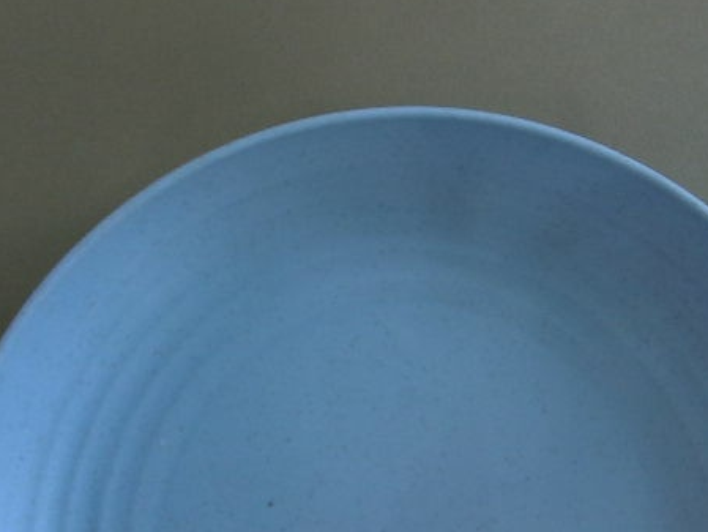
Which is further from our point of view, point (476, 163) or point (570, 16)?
point (570, 16)

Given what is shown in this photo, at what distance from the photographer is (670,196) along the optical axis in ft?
0.578

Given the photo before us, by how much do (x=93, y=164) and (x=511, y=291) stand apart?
0.125 metres

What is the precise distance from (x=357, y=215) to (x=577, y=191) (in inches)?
2.23

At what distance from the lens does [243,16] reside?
218 millimetres

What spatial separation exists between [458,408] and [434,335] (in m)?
0.020

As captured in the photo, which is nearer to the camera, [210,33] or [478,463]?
[478,463]

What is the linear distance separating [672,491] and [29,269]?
0.185 metres

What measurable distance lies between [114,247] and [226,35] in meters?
0.077

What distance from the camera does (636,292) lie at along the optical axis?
18.9 centimetres

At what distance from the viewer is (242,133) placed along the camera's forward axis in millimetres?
213

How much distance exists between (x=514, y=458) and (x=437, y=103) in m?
0.102

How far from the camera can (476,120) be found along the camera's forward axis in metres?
0.180

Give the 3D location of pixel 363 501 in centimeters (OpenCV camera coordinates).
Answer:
(0.2, 6.2, 19.1)

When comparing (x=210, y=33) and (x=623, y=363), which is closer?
(x=623, y=363)

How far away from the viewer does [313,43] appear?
0.216 m

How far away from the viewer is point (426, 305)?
0.648 ft

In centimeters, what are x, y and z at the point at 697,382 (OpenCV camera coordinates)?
(8.8, 3.0, 18.5)

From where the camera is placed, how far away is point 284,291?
7.72 inches

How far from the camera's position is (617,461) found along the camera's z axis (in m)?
0.190

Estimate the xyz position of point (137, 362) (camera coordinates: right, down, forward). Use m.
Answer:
(-0.056, 0.025, 0.189)
